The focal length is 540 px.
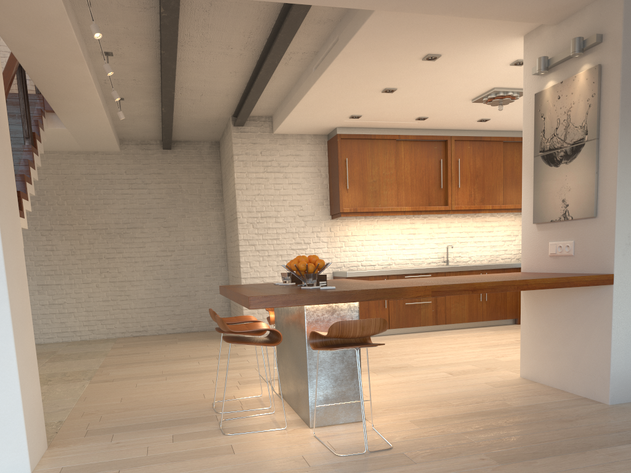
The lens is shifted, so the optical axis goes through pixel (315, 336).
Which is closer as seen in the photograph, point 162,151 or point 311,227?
point 311,227

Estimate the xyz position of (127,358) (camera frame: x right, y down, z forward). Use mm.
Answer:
(-2304, 271, 6576)

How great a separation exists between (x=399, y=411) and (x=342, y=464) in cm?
107

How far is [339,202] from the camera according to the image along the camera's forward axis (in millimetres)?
7214

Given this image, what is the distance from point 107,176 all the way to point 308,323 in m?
6.17

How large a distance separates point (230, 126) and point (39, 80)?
269 centimetres

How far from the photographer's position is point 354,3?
3.49 m

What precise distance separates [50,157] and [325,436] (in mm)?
6922

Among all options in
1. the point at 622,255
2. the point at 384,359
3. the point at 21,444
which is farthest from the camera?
the point at 384,359

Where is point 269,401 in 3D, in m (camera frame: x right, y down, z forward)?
(-0.37, 0.52, 4.27)

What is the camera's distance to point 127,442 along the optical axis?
3439 millimetres

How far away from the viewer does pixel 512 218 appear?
27.7 feet

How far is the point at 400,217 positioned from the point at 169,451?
18.7ft

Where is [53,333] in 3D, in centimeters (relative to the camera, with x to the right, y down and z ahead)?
(-405, -5, 830)

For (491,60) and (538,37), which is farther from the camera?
(491,60)

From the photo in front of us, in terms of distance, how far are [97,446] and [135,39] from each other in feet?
11.4

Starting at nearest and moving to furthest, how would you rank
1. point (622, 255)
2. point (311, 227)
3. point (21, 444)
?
point (21, 444), point (622, 255), point (311, 227)

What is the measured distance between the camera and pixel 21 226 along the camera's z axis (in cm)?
502

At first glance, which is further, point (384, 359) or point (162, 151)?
point (162, 151)

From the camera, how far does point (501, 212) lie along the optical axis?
7885 mm

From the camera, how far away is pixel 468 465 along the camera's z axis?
2.83 metres

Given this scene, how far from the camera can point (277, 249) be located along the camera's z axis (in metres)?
7.51

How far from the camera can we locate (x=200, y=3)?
402 cm
